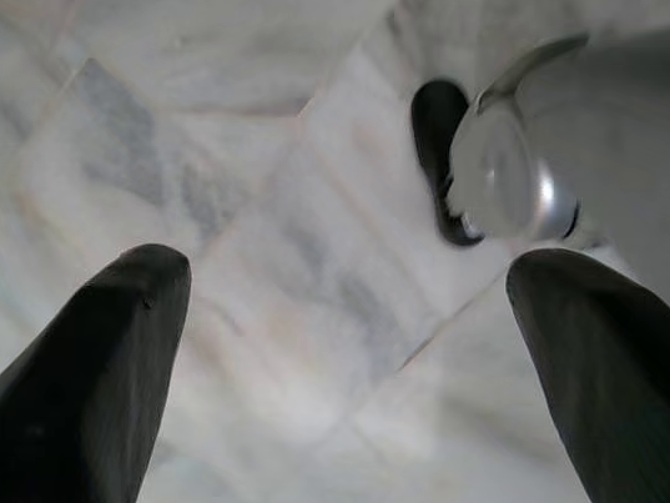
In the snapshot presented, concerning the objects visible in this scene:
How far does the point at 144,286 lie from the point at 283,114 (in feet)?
1.784

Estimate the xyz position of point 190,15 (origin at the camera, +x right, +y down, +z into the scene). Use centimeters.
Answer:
(-16.7, -27.2, 57.2)

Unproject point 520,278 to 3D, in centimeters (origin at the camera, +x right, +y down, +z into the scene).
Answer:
(3.6, 0.5, 10.1)

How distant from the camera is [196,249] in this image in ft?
2.118

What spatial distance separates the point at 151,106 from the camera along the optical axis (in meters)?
0.603

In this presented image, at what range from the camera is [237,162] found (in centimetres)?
61.2

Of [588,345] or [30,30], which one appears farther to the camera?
[30,30]

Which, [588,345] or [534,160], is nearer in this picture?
[588,345]

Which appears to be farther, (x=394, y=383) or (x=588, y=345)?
(x=394, y=383)

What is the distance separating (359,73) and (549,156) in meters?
0.390

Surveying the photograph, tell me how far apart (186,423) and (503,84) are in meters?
0.626

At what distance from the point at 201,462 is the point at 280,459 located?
0.381ft

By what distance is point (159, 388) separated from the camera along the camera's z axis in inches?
3.31

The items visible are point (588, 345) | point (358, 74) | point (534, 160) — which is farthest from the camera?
point (358, 74)

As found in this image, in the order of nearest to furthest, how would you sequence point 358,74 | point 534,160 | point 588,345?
point 588,345, point 534,160, point 358,74

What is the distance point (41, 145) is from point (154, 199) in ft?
0.522

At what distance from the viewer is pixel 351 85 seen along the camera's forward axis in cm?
57.9

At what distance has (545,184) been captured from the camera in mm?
236

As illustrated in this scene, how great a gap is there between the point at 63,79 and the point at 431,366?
58.2 cm

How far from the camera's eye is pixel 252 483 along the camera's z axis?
2.406 feet

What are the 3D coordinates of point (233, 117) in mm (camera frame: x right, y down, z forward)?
(-120, -159, 599)

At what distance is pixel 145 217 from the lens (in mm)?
640

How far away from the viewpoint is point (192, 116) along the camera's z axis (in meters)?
0.602
